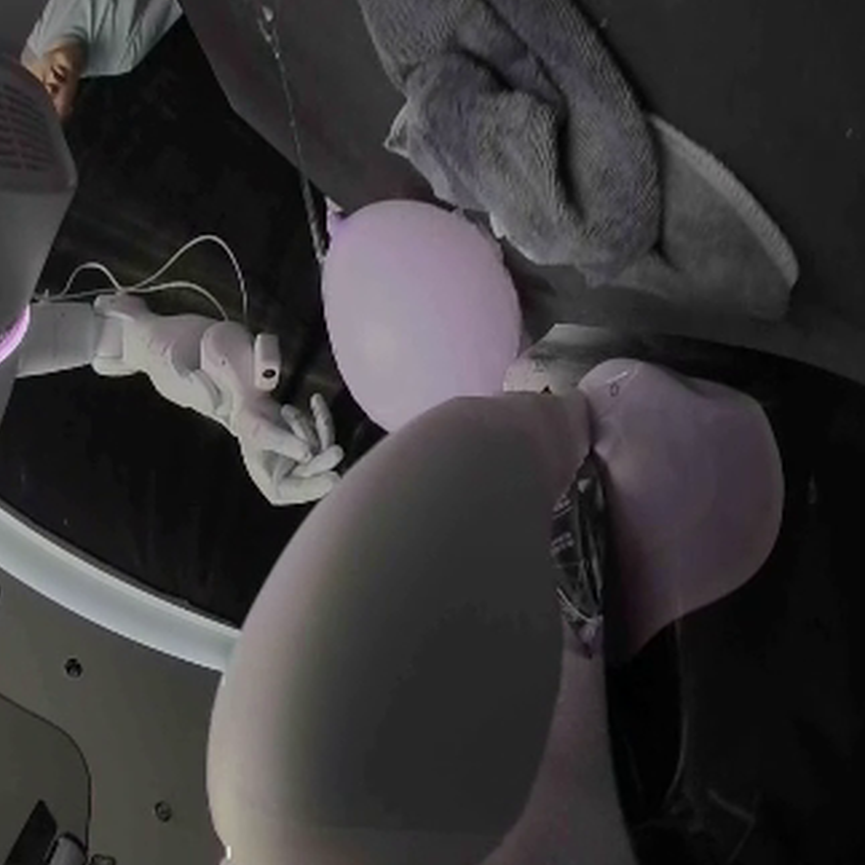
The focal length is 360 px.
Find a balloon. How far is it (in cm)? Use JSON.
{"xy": [421, 306], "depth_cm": 24.2}
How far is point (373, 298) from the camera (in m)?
0.24
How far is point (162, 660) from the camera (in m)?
1.11
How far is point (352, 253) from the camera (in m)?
0.24
